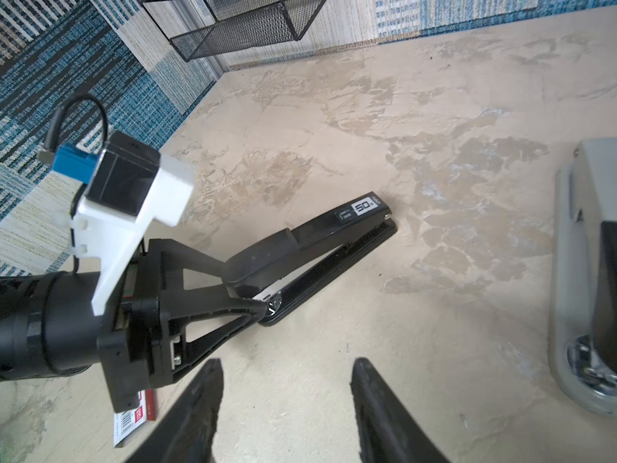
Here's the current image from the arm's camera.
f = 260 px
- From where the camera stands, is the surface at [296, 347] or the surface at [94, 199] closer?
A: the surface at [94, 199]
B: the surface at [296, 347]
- A
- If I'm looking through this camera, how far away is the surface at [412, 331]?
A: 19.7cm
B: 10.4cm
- A
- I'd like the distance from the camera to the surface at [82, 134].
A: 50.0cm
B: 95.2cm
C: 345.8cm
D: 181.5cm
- A
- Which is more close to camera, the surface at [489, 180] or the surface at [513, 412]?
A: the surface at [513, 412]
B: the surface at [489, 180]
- A
